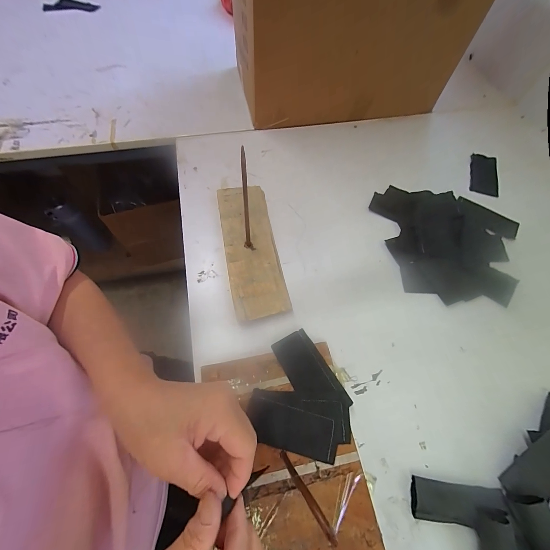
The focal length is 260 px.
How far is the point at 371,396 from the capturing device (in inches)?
13.87

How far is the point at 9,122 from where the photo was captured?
59.5cm

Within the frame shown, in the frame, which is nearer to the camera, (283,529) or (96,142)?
(283,529)

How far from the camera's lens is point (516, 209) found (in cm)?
51.1

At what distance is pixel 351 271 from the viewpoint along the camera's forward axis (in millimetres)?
439

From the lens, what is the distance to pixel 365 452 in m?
0.32

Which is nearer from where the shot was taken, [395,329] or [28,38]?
[395,329]

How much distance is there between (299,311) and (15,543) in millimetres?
333

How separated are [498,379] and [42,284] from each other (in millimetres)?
562

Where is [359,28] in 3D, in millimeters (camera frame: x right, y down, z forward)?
(146, -428, 448)

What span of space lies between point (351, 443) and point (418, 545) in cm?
11.6

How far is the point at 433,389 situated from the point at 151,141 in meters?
0.72

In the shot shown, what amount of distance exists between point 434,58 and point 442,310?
0.53 metres

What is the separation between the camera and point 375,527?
28.3 centimetres

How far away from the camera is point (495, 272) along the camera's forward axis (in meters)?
0.44

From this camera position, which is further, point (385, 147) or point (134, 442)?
point (385, 147)

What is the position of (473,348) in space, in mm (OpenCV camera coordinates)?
(295, 110, 384)

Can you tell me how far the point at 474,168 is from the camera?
56.0 cm

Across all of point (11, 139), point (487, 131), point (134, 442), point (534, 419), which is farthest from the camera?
point (487, 131)

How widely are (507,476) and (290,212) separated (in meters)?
0.47

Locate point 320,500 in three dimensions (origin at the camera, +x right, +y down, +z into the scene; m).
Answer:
(0.051, 0.254, 0.290)

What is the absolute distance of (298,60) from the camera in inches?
18.73

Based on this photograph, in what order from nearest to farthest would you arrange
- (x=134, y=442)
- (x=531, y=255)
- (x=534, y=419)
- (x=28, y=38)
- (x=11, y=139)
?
(x=134, y=442)
(x=534, y=419)
(x=531, y=255)
(x=11, y=139)
(x=28, y=38)
